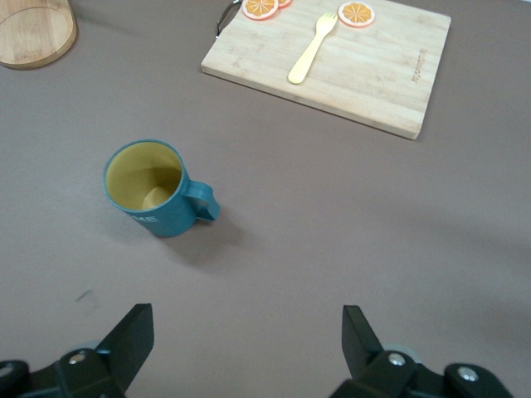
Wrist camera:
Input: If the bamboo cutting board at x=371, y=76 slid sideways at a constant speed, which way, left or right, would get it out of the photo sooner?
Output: right
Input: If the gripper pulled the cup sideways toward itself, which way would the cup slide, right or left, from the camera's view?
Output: right
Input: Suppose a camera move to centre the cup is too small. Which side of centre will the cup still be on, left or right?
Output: left
